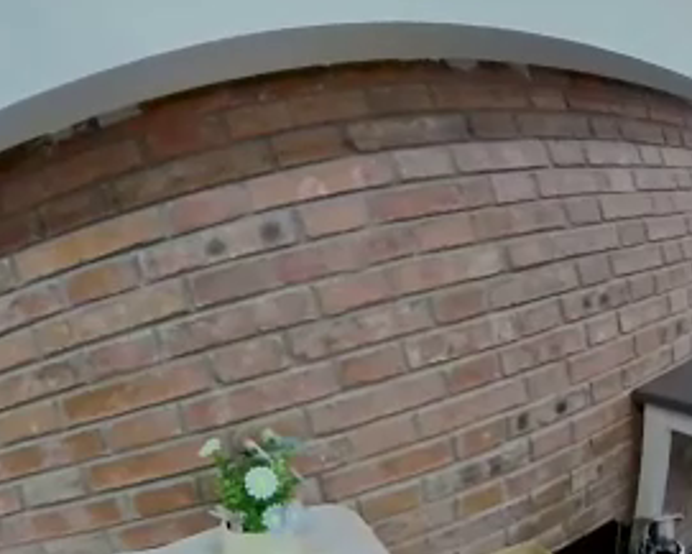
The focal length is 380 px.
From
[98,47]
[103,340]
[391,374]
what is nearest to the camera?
[98,47]

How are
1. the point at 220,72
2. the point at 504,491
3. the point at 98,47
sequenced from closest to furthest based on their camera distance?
1. the point at 98,47
2. the point at 220,72
3. the point at 504,491

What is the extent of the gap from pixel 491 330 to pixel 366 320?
0.241m

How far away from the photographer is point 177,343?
52.0cm

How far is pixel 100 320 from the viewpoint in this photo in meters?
0.483

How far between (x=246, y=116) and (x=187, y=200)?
166 mm

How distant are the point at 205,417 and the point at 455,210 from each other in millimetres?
539

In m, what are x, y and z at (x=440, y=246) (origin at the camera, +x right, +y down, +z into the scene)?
(0.156, -0.052, 0.699)

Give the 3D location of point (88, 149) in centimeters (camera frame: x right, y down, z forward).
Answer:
(-36.4, -22.1, 51.4)

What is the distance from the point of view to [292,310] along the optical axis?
23.24 inches

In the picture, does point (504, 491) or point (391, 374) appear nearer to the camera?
point (391, 374)

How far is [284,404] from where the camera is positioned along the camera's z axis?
1.855 ft

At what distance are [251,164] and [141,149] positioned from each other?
16.7 centimetres

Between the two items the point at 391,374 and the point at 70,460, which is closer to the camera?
the point at 70,460

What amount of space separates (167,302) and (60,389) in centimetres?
21.5

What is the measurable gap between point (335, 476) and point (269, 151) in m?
0.520

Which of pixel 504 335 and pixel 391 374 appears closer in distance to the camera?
pixel 391 374

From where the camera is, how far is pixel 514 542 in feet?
2.315

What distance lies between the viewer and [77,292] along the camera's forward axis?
47.7 centimetres

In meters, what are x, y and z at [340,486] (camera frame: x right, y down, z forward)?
(0.010, 0.331, 0.582)

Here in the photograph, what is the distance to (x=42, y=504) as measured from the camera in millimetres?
396

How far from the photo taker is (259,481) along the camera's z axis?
1.227 feet

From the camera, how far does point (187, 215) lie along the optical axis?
554 mm
